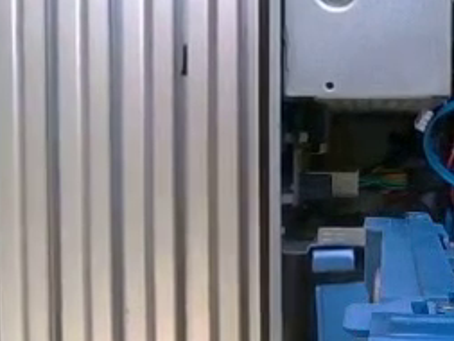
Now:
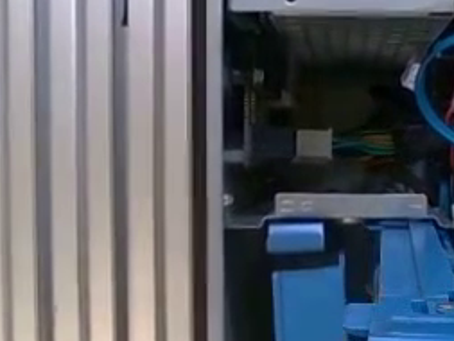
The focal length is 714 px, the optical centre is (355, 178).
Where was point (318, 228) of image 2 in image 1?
[349, 253]
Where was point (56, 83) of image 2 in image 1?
[128, 124]
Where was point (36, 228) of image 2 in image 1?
[111, 244]
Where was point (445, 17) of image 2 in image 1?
[444, 98]
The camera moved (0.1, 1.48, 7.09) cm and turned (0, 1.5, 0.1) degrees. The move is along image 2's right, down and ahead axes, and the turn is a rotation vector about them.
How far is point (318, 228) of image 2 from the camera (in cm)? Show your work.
Same point in image 1: (349, 253)
Lens distortion: small
Without the rotation = (349, 253) rotated by (0, -1.5, -0.1) degrees = (330, 253)
Shift in y = 253 - 228 = 25 px
Pixels from centre = 253 - 178 = 75 px
Depth = (focal length * move down - pixels from centre * move ahead) / shift = (714 * 1.48 - 75 * 7.09) / 25 = (1056.72 - 531.75) / 25 = 524.97 / 25 = 21.0 cm
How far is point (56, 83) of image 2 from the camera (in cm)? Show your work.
Same point in image 1: (128, 124)
Lens distortion: small
Without the rotation = (128, 124) rotated by (0, -1.5, -0.1) degrees = (107, 124)
Shift in x = 107 - 56 = 51 px
Pixels from centre = 107 - 355 = -248 px
Depth = (focal length * move right - pixels from centre * move ahead) / shift = (714 * 0.1 - (-248) * 7.09) / 51 = (71.4 - (-1758.32)) / 51 = 1829.72 / 51 = 35.9 cm
